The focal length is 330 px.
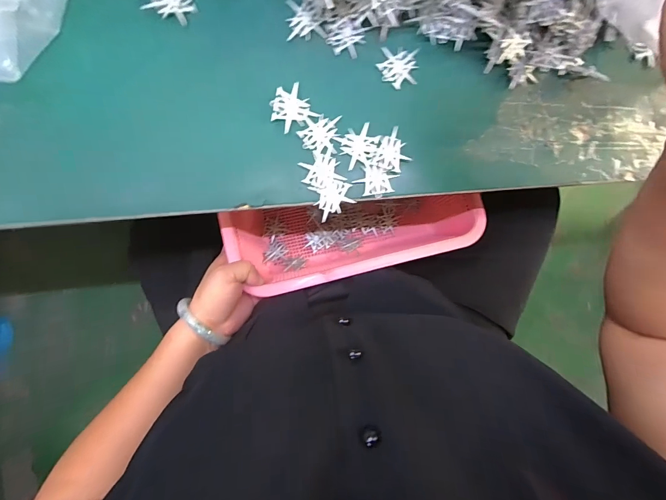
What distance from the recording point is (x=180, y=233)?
20.41 inches

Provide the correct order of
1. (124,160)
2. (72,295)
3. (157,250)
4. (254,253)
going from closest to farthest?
1. (124,160)
2. (254,253)
3. (157,250)
4. (72,295)

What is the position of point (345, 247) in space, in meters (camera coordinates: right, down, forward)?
(0.017, -0.003, 0.434)

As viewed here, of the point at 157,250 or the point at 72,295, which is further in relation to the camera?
the point at 72,295

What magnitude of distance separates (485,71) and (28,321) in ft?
4.027

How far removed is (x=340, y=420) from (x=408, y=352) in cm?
6.3

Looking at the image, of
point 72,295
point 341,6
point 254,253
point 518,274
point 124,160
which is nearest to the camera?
point 341,6

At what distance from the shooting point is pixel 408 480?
16.6 centimetres

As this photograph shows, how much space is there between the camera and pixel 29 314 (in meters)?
0.912

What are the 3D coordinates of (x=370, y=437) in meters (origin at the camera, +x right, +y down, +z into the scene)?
(0.020, 0.099, 0.173)

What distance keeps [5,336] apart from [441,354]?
48.70 inches

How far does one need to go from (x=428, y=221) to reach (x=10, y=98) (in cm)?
43.8

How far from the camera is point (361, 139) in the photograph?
0.960 feet

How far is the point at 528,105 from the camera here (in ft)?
1.025

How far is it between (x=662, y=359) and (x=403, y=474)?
222mm

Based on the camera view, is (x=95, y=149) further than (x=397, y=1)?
Yes

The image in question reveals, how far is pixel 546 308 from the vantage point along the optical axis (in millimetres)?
988

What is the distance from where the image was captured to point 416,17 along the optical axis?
281 millimetres

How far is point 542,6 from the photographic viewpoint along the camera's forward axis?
0.266 m

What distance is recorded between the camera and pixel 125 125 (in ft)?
1.007

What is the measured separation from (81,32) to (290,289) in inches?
11.48

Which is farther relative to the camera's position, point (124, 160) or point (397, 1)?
point (124, 160)

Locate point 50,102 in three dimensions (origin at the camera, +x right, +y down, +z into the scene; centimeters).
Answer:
(-24.4, -12.7, 28.2)
